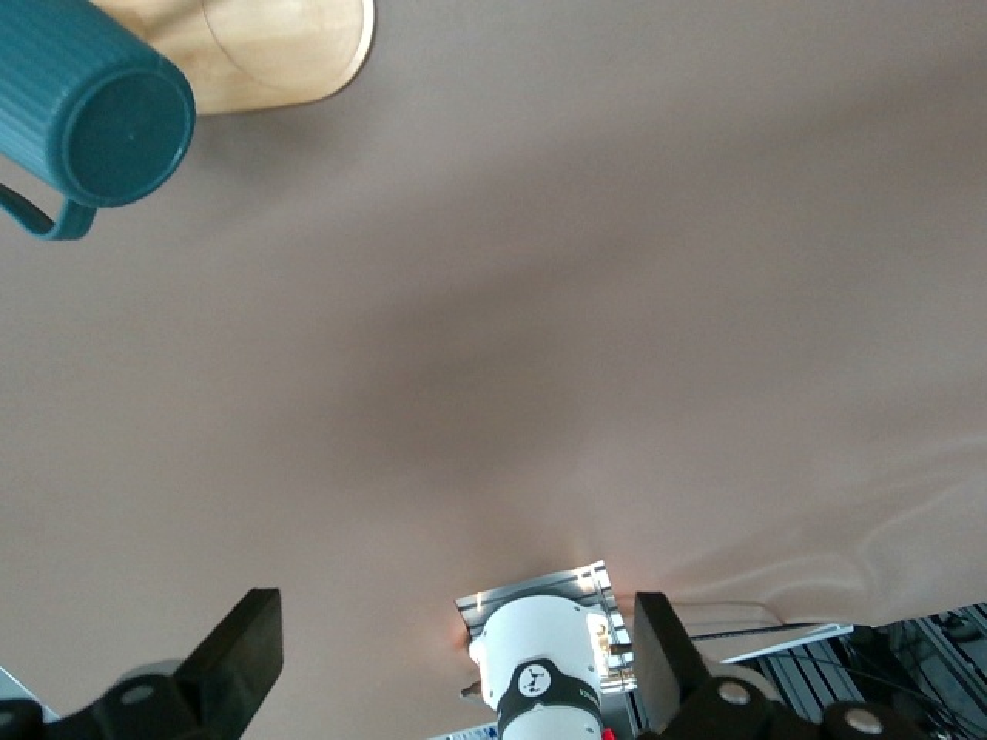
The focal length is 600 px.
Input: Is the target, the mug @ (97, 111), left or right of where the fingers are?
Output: left
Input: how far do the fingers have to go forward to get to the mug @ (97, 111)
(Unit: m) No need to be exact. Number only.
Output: 0.10
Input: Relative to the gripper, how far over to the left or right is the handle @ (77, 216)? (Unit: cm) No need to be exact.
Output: 19 left
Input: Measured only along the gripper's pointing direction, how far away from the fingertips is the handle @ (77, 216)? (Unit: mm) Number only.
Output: 134
